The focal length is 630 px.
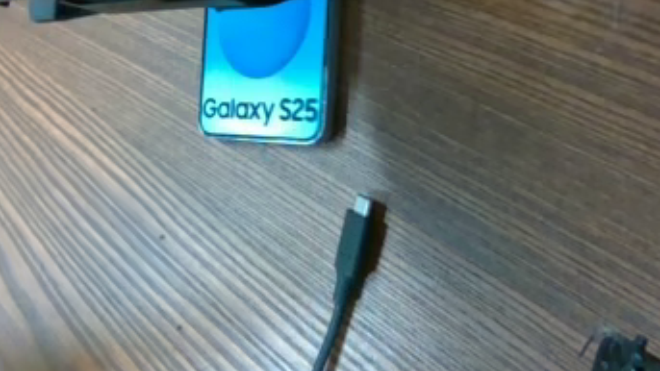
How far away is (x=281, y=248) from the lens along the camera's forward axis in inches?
10.03

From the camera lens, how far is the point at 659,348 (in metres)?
0.18

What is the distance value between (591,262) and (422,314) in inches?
2.31

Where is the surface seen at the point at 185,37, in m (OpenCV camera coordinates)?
(-0.068, -0.070, 0.286)

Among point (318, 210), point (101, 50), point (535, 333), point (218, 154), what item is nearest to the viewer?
point (535, 333)

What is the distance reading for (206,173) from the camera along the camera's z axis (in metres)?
0.28

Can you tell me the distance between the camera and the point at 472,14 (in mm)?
206

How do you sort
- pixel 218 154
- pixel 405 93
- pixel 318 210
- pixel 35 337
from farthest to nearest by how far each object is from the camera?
pixel 35 337, pixel 218 154, pixel 318 210, pixel 405 93

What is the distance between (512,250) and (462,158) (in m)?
0.03

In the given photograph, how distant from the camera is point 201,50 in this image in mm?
280

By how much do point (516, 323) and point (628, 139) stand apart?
6.5 cm

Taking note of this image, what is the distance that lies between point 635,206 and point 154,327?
218mm

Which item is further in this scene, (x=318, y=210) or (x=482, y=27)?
(x=318, y=210)

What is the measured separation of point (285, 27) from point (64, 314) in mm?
217

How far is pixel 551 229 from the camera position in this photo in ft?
0.64

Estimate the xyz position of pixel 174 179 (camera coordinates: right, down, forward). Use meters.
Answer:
(-0.074, -0.003, 0.292)

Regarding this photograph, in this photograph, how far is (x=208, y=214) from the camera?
27.9 cm

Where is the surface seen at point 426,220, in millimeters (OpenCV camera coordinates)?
(33, 11, 218)

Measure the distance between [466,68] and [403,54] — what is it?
2.4cm

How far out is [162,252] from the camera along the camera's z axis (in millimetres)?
298

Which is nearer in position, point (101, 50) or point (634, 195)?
point (634, 195)

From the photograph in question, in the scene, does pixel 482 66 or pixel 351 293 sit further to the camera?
pixel 351 293

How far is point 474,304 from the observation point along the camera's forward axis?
209 mm
